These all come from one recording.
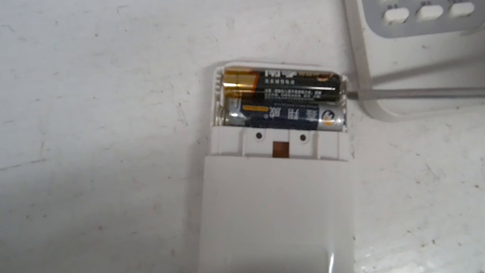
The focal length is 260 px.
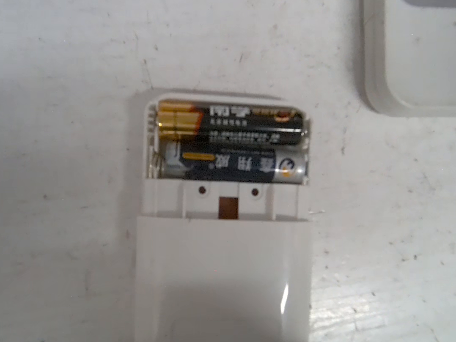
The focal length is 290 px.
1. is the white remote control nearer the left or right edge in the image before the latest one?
Right.
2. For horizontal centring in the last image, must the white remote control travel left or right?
Left.
